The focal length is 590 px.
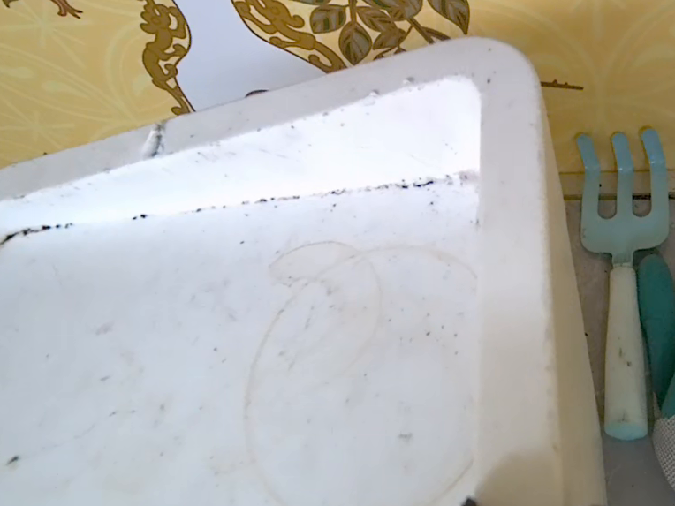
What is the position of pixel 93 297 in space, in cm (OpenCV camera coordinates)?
(-6.9, 1.1, 21.0)

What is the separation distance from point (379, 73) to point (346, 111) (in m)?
0.013

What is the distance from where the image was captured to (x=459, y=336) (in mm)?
137

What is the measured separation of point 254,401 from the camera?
15.8 centimetres

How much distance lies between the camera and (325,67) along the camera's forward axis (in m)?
0.422

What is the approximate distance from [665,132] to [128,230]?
0.340 meters

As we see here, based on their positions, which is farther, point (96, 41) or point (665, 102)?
point (96, 41)

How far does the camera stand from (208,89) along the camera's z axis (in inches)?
18.86

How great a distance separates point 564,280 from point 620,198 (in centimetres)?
29.4

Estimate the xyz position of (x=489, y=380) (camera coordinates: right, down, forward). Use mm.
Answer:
(26, 20, 101)

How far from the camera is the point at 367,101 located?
0.159 meters

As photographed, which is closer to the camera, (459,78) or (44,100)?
(459,78)

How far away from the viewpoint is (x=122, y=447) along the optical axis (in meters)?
0.173

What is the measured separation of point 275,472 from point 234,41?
34.2cm

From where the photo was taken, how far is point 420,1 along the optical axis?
1.164ft

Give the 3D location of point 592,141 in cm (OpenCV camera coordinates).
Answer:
(17.9, -7.3, 39.0)

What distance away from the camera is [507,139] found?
0.128m

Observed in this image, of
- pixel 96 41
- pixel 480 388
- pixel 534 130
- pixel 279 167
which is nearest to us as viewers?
pixel 480 388

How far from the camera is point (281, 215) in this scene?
18.8cm

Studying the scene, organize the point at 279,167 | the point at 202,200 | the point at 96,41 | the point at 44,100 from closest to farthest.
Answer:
the point at 279,167 → the point at 202,200 → the point at 96,41 → the point at 44,100

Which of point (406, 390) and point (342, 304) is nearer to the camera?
point (406, 390)

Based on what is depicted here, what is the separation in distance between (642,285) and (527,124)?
256 millimetres

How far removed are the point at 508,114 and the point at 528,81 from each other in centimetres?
1.1
